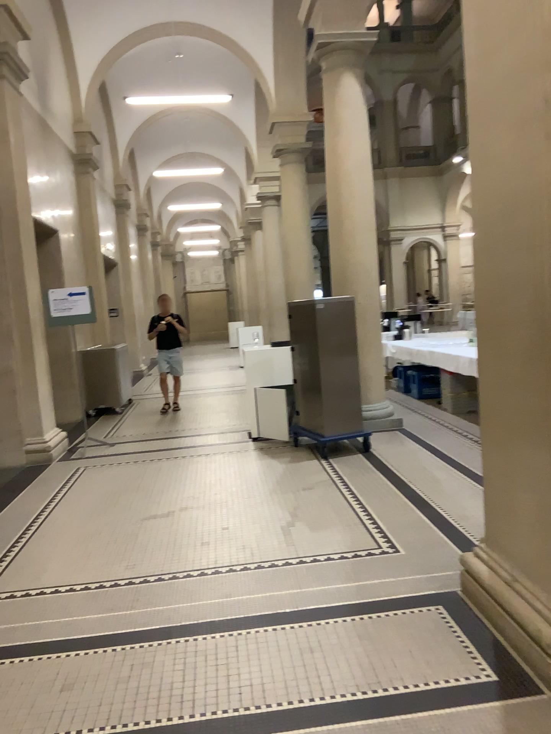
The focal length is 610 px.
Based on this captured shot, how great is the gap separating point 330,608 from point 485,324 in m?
1.50

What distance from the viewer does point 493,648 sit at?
247cm

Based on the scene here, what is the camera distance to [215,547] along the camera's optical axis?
3721mm

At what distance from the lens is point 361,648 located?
2537 mm

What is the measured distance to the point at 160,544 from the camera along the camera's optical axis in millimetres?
3834

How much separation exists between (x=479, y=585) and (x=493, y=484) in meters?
0.46

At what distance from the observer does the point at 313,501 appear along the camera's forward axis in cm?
447

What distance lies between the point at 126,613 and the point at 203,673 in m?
0.71

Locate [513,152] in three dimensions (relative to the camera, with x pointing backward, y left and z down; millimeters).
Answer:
(-2293, -888, -798)

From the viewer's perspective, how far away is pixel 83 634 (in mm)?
2826

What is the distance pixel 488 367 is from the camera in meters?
2.65

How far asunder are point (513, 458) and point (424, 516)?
1628mm

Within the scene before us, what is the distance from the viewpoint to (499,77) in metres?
2.40

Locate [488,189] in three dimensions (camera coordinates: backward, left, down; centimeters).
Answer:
(-253, -87, -73)

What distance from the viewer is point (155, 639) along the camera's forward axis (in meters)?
2.73

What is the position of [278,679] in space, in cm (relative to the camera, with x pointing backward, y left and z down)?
(-236, -1, 121)

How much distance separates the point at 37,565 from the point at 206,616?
1.35 metres
